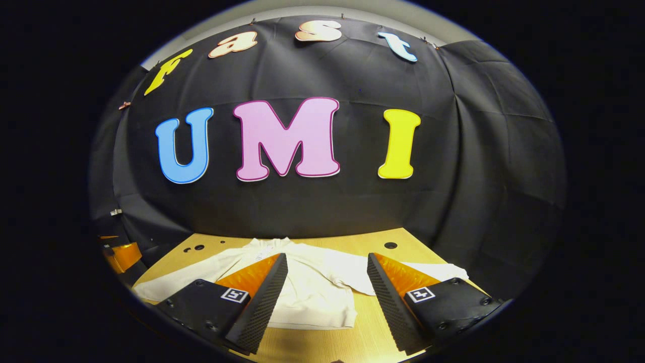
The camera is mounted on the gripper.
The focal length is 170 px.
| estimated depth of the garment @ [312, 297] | 32 centimetres |
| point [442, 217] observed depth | 67 centimetres |
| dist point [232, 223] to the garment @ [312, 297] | 48 centimetres |
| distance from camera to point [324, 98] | 48 centimetres |
